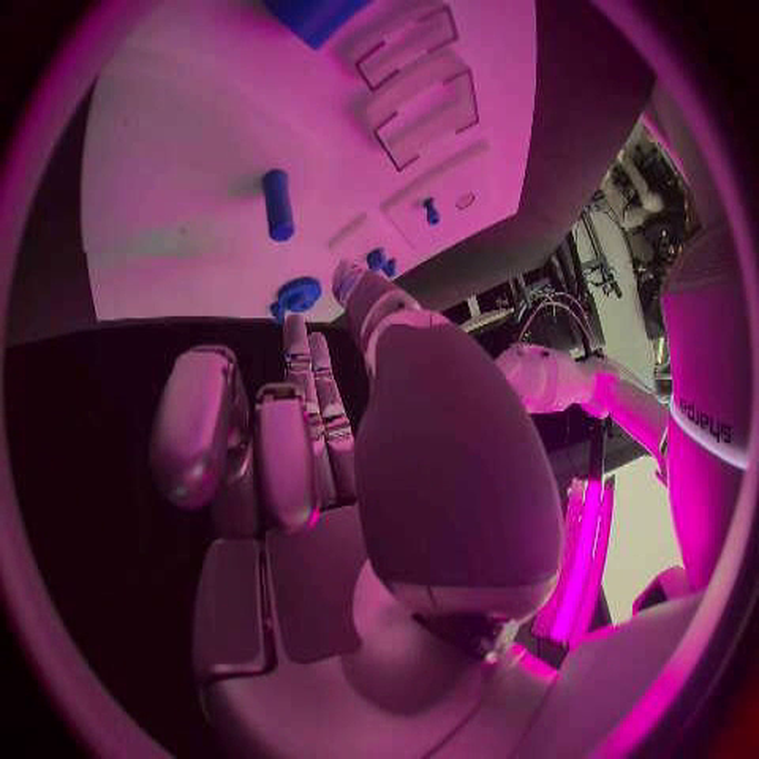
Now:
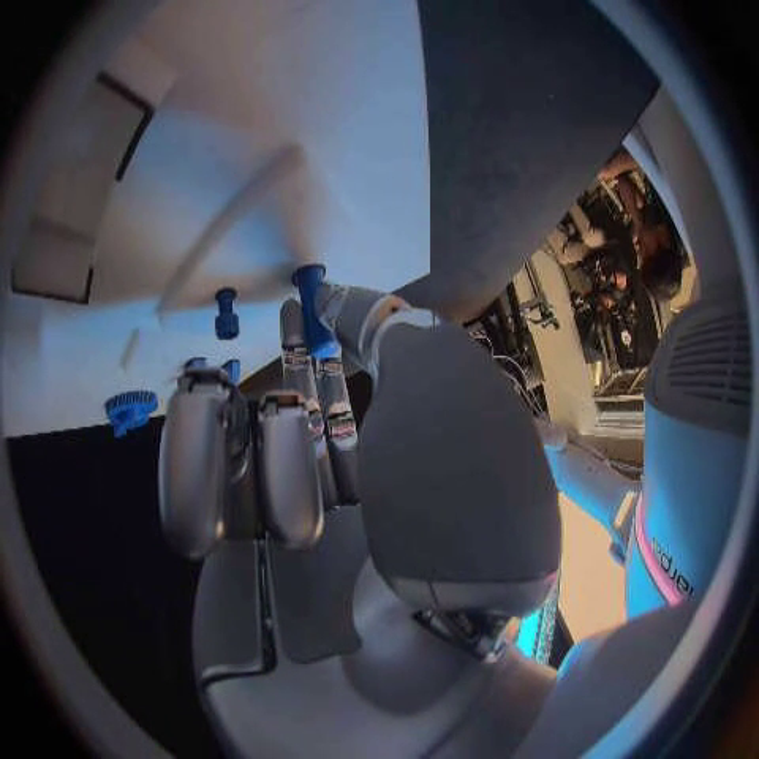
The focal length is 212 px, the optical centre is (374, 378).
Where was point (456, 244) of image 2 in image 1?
[534, 195]
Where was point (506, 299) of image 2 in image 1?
[568, 251]
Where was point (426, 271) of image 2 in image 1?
[513, 209]
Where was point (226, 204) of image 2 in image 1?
[454, 156]
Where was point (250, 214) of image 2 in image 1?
[461, 164]
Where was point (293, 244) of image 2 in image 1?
[467, 182]
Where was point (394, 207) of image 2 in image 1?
[509, 171]
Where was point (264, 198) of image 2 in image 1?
[469, 158]
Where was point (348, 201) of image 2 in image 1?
[493, 166]
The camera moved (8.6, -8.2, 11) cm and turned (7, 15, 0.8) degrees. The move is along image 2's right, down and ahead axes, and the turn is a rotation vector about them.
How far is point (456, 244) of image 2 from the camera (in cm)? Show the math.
Match in image 1: (534, 195)
Lens distortion: too large to triangulate
Estimated depth ≈ 17.8 cm
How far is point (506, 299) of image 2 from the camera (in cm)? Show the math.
Match in image 1: (568, 251)
Lens distortion: too large to triangulate
Estimated depth ≈ 54.2 cm
